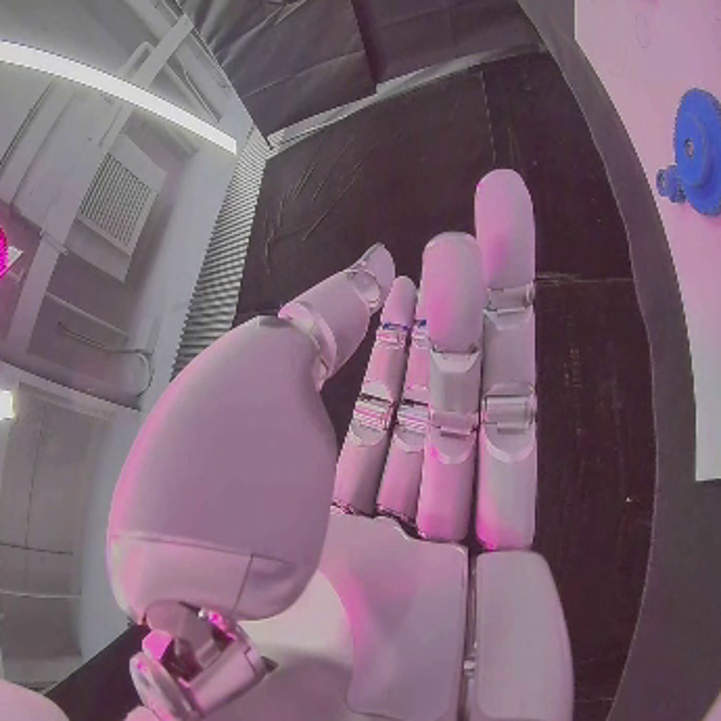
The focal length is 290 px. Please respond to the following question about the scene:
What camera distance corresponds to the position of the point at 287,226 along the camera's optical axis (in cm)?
117.9

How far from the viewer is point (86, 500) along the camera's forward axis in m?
1.301

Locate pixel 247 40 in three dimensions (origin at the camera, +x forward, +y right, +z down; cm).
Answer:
(86.2, -45.2, -113.0)

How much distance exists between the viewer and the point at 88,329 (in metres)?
1.434

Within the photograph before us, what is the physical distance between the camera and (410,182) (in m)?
0.921

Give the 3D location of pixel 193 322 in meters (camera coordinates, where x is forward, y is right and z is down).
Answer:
(1.380, -0.922, -0.166)

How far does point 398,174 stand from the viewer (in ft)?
3.133

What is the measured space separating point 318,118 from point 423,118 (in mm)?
624

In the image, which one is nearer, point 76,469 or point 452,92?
point 452,92

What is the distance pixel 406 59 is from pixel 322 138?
0.500 metres

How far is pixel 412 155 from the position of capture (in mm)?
941

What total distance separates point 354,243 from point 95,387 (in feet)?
6.404

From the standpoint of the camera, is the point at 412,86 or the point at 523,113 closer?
the point at 523,113

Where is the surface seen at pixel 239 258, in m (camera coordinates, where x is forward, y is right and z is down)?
(1.295, -0.603, -0.416)

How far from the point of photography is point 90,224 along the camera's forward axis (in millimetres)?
1348

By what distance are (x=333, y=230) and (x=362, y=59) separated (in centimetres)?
62.3

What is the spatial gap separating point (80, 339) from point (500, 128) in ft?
8.519

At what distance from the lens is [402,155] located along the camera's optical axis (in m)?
0.962

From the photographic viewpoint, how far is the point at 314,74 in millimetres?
991

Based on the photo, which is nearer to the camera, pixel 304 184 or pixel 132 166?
pixel 304 184

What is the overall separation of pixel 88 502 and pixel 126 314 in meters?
1.189

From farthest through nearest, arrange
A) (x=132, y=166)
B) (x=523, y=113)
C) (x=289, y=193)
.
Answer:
(x=132, y=166) > (x=289, y=193) > (x=523, y=113)

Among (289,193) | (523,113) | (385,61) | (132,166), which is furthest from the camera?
(132,166)
